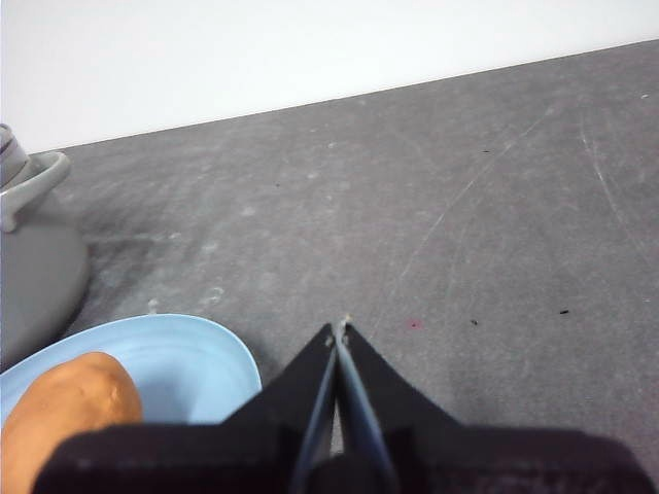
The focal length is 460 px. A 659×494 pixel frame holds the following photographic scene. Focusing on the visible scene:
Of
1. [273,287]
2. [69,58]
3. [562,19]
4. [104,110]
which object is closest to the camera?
[273,287]

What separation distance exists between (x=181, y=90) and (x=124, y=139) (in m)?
0.132

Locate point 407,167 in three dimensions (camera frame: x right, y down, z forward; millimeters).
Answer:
(71, -81, 477)

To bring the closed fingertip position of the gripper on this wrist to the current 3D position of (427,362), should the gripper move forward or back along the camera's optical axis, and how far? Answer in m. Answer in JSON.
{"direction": "forward", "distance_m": 0.133}

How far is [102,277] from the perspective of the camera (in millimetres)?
415

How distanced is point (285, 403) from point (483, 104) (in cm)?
56.6

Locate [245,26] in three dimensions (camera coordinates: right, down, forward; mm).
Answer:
(-132, -314, 668)

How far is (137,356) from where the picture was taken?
1.018 ft

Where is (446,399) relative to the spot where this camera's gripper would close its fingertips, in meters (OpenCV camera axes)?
(0.057, 0.055, 0.110)

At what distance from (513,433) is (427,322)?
9.39 inches

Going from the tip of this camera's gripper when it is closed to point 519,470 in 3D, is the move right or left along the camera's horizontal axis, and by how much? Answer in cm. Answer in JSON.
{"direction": "right", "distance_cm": 2.1}

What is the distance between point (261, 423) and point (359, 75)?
0.690 meters

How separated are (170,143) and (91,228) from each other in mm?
235

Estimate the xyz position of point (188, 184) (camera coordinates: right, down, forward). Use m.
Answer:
(-0.177, -0.072, 0.551)

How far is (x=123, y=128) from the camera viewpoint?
2.518 ft

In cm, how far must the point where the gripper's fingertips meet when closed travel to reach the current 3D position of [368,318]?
17.4

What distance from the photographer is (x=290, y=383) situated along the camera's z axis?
9.3cm

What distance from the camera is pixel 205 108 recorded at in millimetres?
743

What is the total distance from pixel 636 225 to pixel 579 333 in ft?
0.390

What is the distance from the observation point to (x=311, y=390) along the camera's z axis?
9.1 centimetres

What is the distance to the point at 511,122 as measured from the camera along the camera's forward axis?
51.4 cm

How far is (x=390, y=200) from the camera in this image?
42.7 centimetres

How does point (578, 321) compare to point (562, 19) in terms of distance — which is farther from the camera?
point (562, 19)

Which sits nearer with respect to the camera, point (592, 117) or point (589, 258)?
point (589, 258)

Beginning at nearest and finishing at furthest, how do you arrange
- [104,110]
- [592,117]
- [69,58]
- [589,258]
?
[589,258], [592,117], [69,58], [104,110]

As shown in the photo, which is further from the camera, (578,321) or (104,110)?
(104,110)

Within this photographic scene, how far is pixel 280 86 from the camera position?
718 millimetres
